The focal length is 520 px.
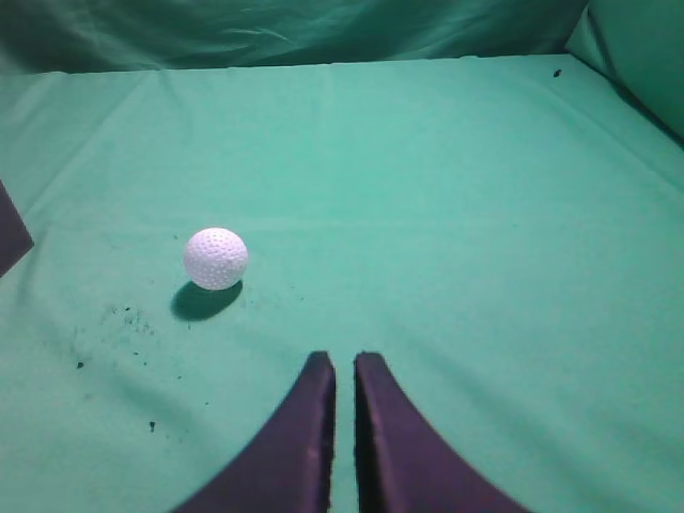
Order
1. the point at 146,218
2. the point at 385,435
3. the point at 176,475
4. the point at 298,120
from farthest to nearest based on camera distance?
1. the point at 298,120
2. the point at 146,218
3. the point at 176,475
4. the point at 385,435

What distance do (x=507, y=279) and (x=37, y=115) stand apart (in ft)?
1.74

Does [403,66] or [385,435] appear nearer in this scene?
[385,435]

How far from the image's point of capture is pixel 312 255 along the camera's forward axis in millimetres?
362

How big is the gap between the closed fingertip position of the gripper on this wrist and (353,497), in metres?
0.14

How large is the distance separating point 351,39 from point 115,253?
41.4cm

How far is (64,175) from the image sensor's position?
0.47 metres

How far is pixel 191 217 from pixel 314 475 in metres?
0.36

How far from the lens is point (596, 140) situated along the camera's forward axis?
469 millimetres

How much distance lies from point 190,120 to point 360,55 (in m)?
0.24

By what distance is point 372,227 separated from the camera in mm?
386

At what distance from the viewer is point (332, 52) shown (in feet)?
2.17

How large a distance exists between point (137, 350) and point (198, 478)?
93 millimetres

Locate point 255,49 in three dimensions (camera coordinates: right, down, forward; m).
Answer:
(-0.110, -0.234, 0.658)

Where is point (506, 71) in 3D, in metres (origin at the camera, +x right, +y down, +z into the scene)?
(0.186, -0.191, 0.607)

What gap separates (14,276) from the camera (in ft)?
1.19

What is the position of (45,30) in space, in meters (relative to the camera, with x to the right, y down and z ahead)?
(-0.361, -0.249, 0.638)

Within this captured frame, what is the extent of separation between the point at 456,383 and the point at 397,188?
0.19 meters

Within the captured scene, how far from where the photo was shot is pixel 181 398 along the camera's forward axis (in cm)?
27.5

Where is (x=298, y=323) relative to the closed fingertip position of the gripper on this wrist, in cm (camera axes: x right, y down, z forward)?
(-2.6, 2.6, 19.2)

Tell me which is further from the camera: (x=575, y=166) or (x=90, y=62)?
(x=90, y=62)

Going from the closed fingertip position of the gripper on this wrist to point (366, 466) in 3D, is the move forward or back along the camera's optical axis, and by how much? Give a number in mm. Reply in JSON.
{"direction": "back", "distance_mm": 30}

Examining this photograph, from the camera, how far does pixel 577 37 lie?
0.63m

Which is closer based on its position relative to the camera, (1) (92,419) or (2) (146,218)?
(1) (92,419)

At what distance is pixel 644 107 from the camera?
514 mm

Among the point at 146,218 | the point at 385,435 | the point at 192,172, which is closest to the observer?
the point at 385,435

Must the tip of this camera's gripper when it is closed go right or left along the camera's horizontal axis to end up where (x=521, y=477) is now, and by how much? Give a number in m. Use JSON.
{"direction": "right", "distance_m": 0.079}
